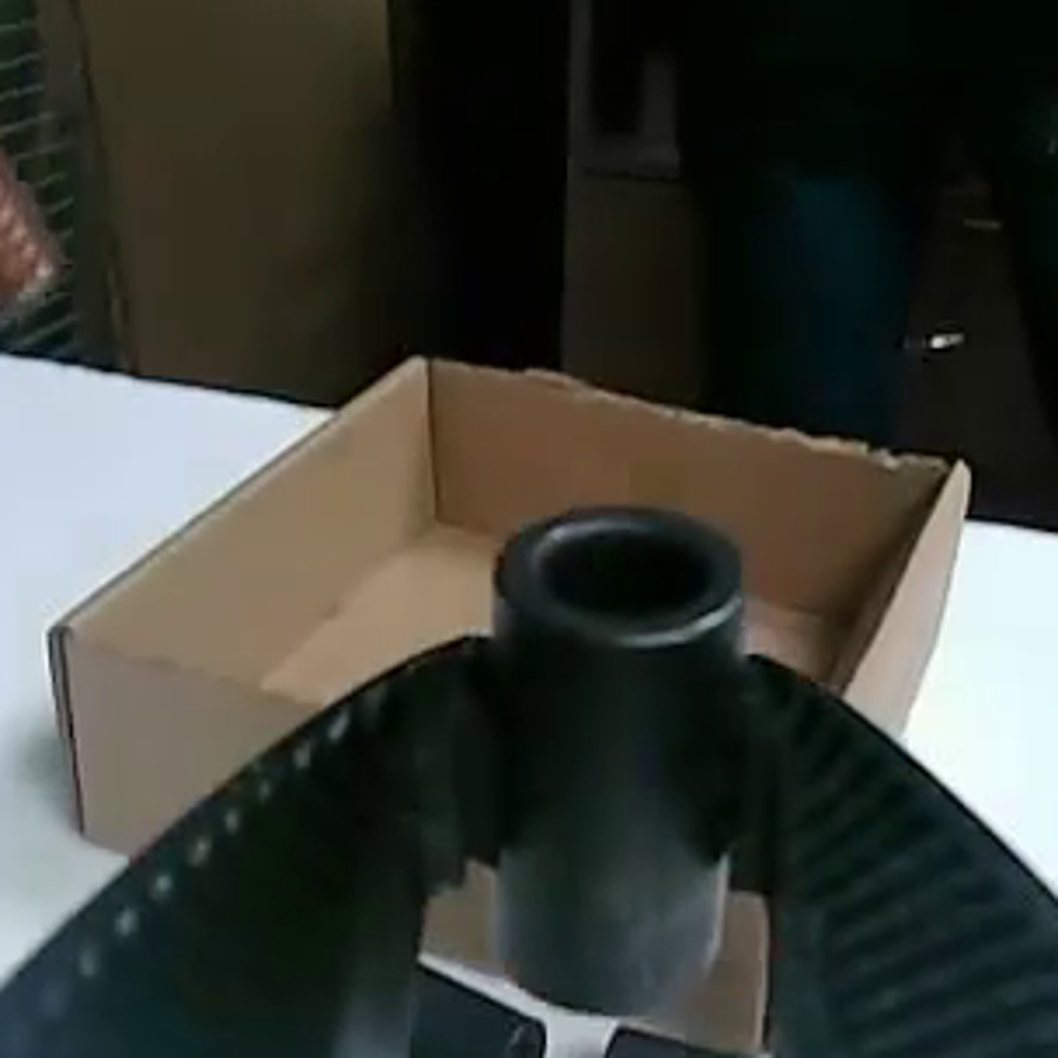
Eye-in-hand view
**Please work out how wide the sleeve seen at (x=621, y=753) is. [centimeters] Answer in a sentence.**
From the image, the width of the sleeve seen at (x=621, y=753) is estimated at 1.8 centimeters.

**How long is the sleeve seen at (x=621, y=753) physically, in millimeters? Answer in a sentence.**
The real-world length of the sleeve seen at (x=621, y=753) comes to approximately 44 millimeters.

